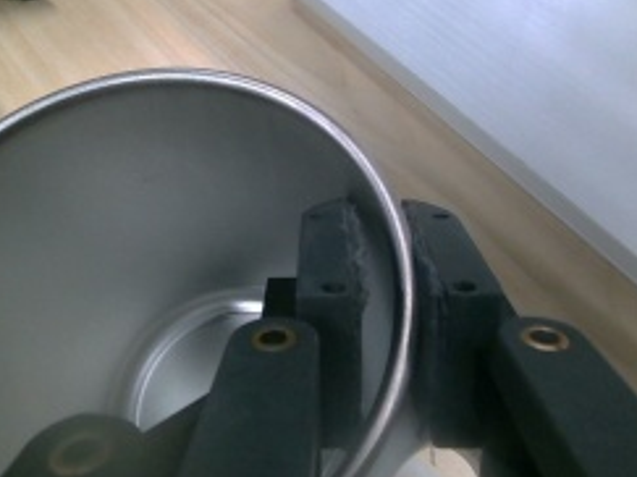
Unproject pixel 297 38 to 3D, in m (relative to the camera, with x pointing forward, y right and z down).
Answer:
(0.251, -0.009, -0.090)

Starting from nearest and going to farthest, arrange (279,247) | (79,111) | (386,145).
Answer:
1. (79,111)
2. (279,247)
3. (386,145)

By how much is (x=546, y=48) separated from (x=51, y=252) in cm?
18.9

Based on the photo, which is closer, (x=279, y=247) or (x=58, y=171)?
(x=58, y=171)

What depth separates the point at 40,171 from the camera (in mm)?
134

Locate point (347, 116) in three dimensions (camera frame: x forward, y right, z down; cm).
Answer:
(22.8, 1.2, -4.9)

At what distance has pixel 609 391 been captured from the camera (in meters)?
0.06

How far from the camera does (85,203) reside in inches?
5.85

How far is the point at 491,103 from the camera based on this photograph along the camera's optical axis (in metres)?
0.21

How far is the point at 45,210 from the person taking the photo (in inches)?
5.53

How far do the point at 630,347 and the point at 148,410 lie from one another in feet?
0.49

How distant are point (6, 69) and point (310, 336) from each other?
0.25m

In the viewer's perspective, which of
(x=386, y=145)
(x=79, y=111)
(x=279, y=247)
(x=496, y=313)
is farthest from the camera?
(x=386, y=145)

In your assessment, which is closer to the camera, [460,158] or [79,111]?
[79,111]

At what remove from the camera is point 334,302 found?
77 millimetres

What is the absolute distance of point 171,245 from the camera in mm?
169

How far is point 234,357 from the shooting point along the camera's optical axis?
6.7 cm

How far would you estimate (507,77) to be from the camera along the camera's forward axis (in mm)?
211

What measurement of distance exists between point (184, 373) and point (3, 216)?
0.236 ft

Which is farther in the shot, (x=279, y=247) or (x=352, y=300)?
(x=279, y=247)

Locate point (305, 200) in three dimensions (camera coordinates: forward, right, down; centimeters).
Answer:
(14.9, -0.3, -1.0)

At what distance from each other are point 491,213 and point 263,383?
0.16 meters

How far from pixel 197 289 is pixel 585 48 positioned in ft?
0.56
